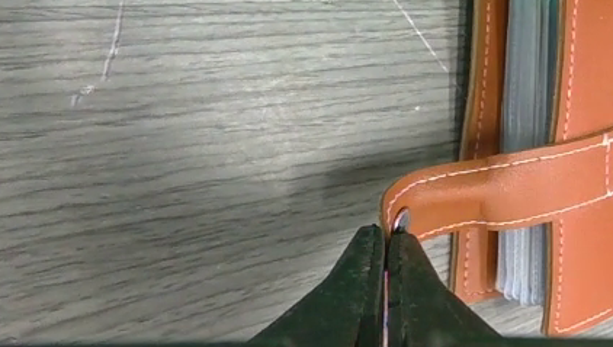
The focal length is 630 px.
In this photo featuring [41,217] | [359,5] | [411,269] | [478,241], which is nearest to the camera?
[411,269]

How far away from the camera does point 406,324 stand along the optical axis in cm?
8.7

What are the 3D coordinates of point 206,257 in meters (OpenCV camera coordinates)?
(-0.022, 0.019, 0.149)

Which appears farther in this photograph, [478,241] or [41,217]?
[478,241]

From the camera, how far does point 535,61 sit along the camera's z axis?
6.33 inches

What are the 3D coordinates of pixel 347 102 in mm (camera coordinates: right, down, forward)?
(11, -18, 158)

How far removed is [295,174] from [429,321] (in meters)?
0.074

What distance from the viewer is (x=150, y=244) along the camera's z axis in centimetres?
14.3

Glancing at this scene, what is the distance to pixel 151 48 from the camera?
0.136m

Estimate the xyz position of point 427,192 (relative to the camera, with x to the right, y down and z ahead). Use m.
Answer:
(0.029, 0.005, 0.149)

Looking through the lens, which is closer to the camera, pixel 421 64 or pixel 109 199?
pixel 109 199

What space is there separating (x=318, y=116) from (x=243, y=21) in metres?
0.029

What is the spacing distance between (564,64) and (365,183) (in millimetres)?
60

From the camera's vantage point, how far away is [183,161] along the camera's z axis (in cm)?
14.3

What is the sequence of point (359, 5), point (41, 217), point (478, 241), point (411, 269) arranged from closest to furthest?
point (411, 269) < point (41, 217) < point (359, 5) < point (478, 241)

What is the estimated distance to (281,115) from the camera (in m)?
0.151

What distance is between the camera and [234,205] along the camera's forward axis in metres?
0.150

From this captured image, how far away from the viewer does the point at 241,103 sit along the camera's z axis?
0.146m

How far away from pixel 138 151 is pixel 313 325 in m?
0.067

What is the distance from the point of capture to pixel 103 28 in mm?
132

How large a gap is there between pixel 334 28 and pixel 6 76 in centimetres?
7.1

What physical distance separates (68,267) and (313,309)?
0.212 feet

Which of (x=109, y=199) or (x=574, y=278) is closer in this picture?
(x=109, y=199)
